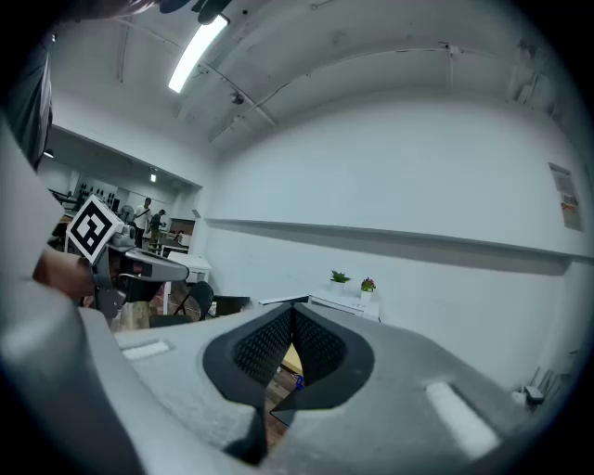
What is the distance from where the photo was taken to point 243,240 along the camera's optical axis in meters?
1.857

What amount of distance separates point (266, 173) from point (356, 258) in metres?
1.388

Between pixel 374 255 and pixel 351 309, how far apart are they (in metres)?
0.475

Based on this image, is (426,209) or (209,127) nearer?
(426,209)

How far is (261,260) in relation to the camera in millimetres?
1601

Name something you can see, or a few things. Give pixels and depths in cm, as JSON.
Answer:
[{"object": "microwave", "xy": [345, 301], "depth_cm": 79.6}]

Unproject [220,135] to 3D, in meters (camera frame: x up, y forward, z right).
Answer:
(1.985, 2.203, -1.494)

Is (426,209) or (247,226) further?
(247,226)

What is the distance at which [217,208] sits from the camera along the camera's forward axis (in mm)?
2196

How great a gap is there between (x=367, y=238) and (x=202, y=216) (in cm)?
291.7

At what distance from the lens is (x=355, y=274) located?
3.389ft

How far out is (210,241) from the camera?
2460 millimetres

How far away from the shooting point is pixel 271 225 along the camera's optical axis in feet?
5.312

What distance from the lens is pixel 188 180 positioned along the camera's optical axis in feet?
7.362

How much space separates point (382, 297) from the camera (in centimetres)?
88.7

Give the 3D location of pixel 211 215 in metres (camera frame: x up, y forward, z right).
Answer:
(0.387, 2.307, -1.552)

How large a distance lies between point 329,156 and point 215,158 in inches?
106.63
